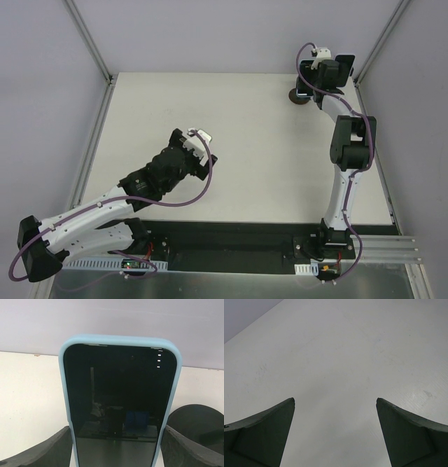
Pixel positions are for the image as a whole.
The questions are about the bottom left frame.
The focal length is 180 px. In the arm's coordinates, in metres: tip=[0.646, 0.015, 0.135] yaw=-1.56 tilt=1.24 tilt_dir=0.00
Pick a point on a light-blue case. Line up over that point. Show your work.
Light-blue case: pixel (118, 339)
Spot straight below the gripper: (117, 429)
Gap right in the image ≈ 0.000 m
Gap up in the image ≈ 0.034 m
Image right, in the arm's axes = (cos(yaw), sin(yaw)) = (cos(-1.56), sin(-1.56)) = (0.011, -1.000)
Image up, in the arm's axes = (-sin(yaw), cos(yaw)) = (1.000, 0.011)
Move = gap right × image right + gap up × image up = 0.000 × (0.011, -1.000) + 0.034 × (1.000, 0.011) = (0.034, 0.000) m
Target = tip + move = (0.646, 0.015) + (0.034, 0.000) = (0.680, 0.015) m
Length of the move = √(0.034² + 0.000²) = 0.034 m
Lined up before moving (within 0.02 m)? 0.034 ≥ 0.02, so no
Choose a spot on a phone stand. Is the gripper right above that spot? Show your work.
Phone stand: pixel (194, 418)
Spot straight below the gripper: (117, 429)
Gap right in the image ≈ 0.115 m
Gap up in the image ≈ 0.041 m
Image right, in the arm's axes = (cos(yaw), sin(yaw)) = (cos(-1.56), sin(-1.56)) = (0.011, -1.000)
Image up, in the arm's axes = (-sin(yaw), cos(yaw)) = (1.000, 0.011)
Move = gap right × image right + gap up × image up = 0.115 × (0.011, -1.000) + 0.041 × (1.000, 0.011) = (0.042, -0.115) m
Target = tip + move = (0.646, 0.015) + (0.042, -0.115) = (0.688, -0.100) m
Length of the move = √(0.042² + (-0.115)²) = 0.122 m
Lined up (within 0.02 m)? 0.122 ≥ 0.02, so no
